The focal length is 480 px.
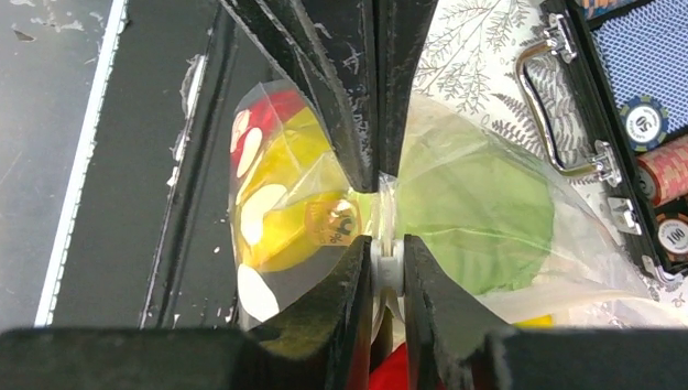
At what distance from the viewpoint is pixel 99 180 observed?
13.59 inches

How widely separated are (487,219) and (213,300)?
23.5 centimetres

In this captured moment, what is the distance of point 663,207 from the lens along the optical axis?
1.129 ft

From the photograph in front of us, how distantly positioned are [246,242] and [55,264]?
21.6 centimetres

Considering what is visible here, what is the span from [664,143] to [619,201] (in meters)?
0.056

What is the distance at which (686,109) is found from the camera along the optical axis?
32.6 cm

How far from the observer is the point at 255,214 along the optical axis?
7.98 inches

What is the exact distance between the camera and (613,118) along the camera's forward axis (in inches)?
12.36

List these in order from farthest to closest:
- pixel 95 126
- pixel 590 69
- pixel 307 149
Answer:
pixel 95 126
pixel 590 69
pixel 307 149

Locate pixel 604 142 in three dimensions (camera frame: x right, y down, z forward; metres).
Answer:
(0.184, -0.037, 0.318)

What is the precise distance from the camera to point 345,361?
0.069 meters

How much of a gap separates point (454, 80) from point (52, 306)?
327 millimetres

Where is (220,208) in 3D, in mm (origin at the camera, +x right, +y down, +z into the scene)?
(-87, 10, 350)

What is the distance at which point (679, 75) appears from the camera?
32.3cm

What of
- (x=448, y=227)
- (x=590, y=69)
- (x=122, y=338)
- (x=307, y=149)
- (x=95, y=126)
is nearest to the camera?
(x=122, y=338)

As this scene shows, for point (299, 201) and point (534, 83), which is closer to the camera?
point (299, 201)

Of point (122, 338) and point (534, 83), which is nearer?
point (122, 338)

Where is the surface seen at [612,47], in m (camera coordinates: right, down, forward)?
(0.192, -0.105, 0.321)

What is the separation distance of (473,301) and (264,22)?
0.317 ft

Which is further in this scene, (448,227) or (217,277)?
(217,277)

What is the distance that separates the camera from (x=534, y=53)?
0.333 m

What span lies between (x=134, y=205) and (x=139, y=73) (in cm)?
9.1

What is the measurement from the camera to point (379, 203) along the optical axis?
0.462 ft
